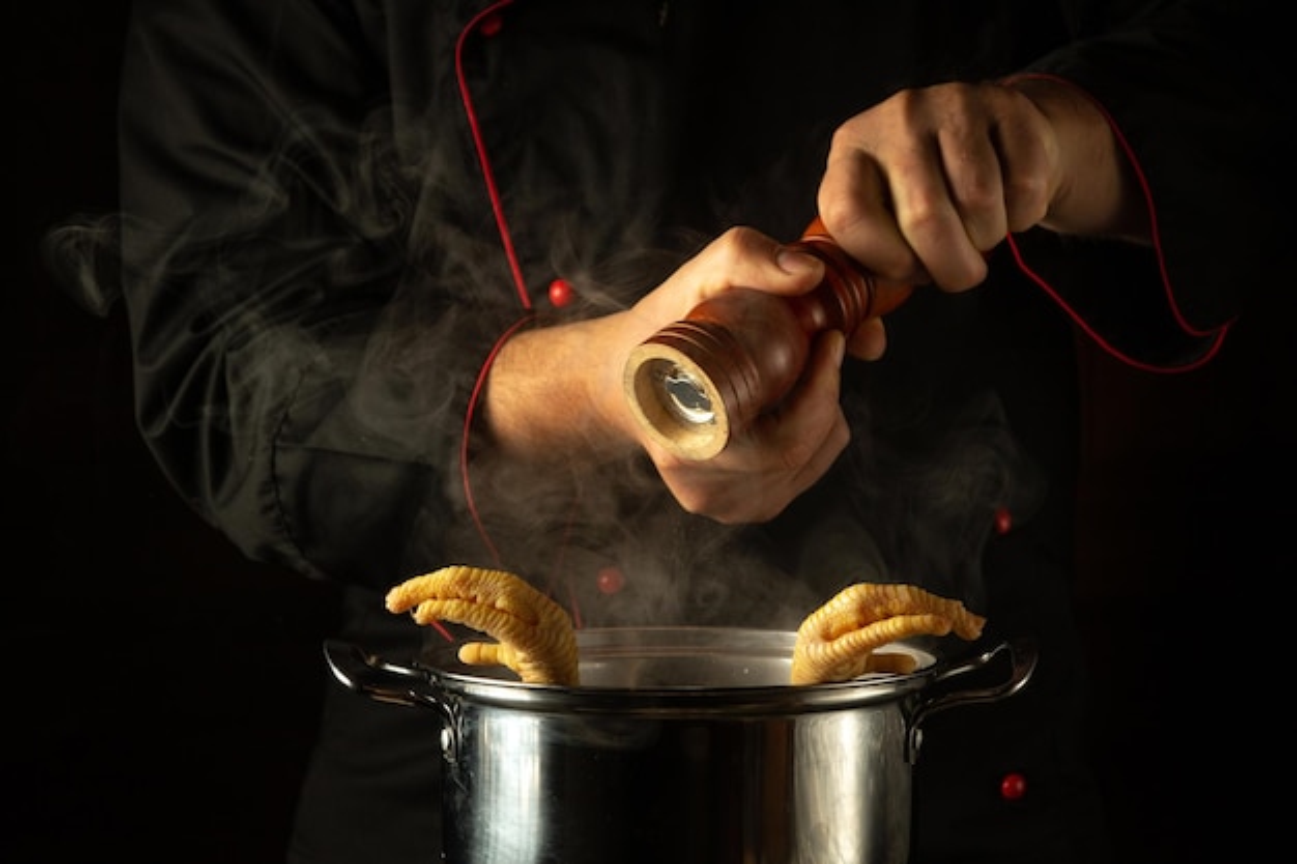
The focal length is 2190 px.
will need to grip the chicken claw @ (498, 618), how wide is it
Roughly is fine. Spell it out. forty-five millimetres
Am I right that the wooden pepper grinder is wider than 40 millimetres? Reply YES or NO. YES
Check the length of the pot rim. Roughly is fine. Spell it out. two hundred thirty-three millimetres
